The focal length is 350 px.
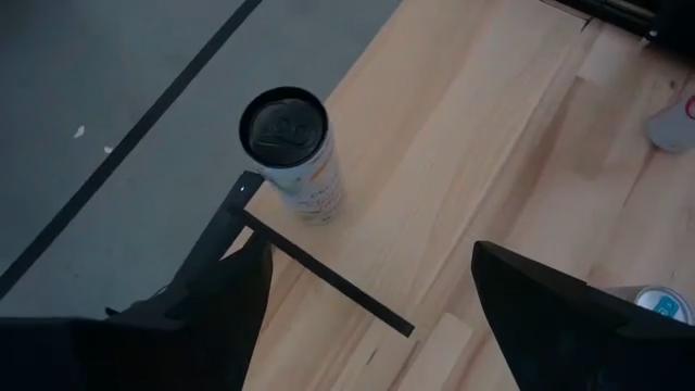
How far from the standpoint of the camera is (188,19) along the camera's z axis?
5.483 ft

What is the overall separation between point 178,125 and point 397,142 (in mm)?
1411

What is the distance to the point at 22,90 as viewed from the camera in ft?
5.294

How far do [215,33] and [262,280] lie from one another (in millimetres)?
1842

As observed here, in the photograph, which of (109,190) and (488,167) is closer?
(488,167)

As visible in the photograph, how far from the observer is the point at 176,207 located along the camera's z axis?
140.6cm

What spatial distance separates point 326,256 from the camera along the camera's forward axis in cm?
34.1

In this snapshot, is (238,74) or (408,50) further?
(238,74)

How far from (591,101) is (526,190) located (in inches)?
7.26

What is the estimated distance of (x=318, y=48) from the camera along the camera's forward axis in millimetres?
1574

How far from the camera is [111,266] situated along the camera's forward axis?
4.456 ft

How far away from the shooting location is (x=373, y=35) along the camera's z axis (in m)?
1.575

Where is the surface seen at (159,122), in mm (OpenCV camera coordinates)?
(-831, -335, 1523)

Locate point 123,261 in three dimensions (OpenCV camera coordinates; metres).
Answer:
(-0.885, 0.243, 1.362)

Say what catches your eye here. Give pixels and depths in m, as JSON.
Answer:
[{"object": "black frame bar", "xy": [315, 266], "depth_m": 0.338}, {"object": "can", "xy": [293, 152], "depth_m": 0.207}]

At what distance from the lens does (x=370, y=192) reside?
0.357 m

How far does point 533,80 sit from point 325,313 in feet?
1.236

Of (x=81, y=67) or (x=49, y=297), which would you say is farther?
(x=81, y=67)
